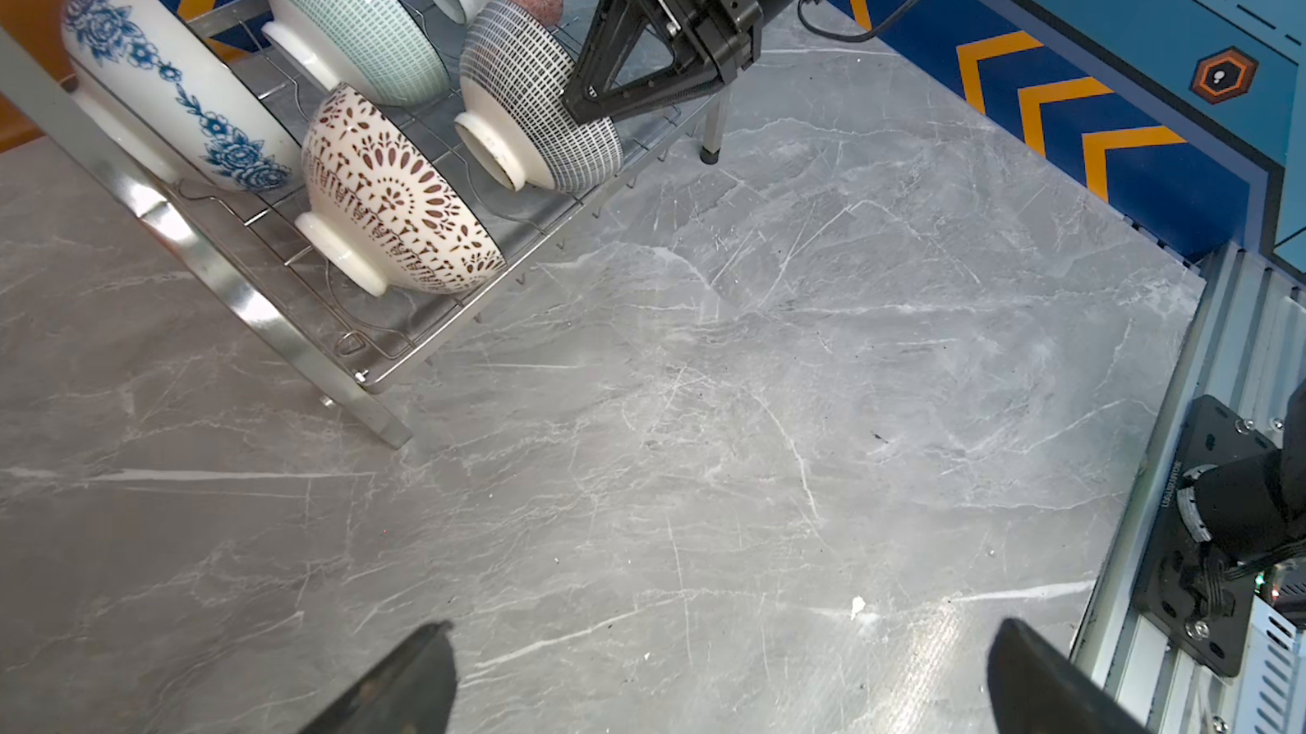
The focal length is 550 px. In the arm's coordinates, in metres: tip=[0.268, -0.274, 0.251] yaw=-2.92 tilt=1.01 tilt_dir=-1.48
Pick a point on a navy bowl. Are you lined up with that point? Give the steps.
Navy bowl: at (535, 112)
Going straight down, the gripper lands at: (637, 676)
Offset right in the image ≈ -0.081 m
Offset up in the image ≈ 0.240 m
Image right, in the arm's axes = (cos(yaw), sin(yaw)) = (cos(-2.92), sin(-2.92)) = (-0.976, -0.220)
Image up, in the arm's axes = (-sin(yaw), cos(yaw)) = (0.220, -0.976)
Move = offset right · image right + offset up · image up = -0.081 · (-0.976, -0.220) + 0.240 · (0.220, -0.976) = (0.132, -0.216) m
New position = tip + move = (0.268, -0.274) + (0.132, -0.216) = (0.400, -0.490) m
Distance to move = √(0.132² + (-0.216)²) = 0.253 m
Lined up (within 0.02 m)? 0.253 ≥ 0.02, so no
